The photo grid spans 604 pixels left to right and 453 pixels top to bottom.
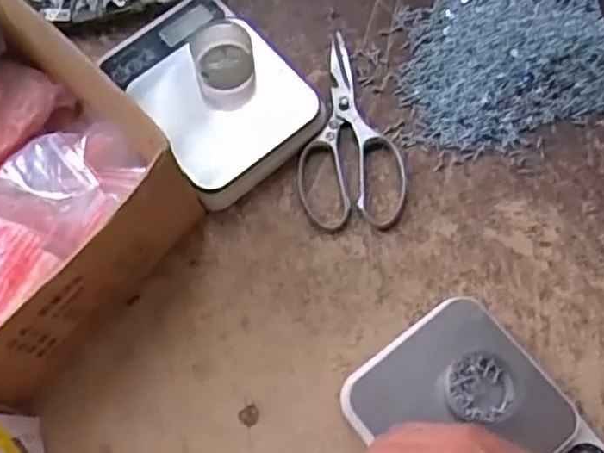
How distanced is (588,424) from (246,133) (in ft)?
1.252

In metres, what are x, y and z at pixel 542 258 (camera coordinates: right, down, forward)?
(0.212, 0.029, 0.602)

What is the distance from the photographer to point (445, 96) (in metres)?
0.652

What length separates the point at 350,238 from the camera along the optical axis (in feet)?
2.010

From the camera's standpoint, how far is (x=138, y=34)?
68.2 cm

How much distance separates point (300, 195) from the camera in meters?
0.625

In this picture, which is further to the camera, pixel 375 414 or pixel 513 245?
pixel 513 245

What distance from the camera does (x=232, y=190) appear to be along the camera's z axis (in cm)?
62.2

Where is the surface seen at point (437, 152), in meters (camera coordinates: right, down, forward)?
(0.127, -0.070, 0.640)

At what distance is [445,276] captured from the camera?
0.598 meters

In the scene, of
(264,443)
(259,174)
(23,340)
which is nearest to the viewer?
(23,340)

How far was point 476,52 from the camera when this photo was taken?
0.644 metres

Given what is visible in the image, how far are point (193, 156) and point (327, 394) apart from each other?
245 mm

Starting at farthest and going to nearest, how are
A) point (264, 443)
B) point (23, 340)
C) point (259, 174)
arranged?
point (259, 174) > point (264, 443) > point (23, 340)

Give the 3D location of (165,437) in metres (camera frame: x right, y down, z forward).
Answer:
(-0.112, 0.173, 0.562)

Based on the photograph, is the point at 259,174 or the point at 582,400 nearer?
the point at 582,400

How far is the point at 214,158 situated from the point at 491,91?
0.265 meters

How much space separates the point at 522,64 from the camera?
0.629 meters

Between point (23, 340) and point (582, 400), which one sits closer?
point (23, 340)

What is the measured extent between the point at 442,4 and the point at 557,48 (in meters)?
0.125

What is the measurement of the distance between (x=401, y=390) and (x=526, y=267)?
0.557 ft

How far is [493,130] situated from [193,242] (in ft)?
0.977

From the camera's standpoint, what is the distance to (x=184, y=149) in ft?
2.081
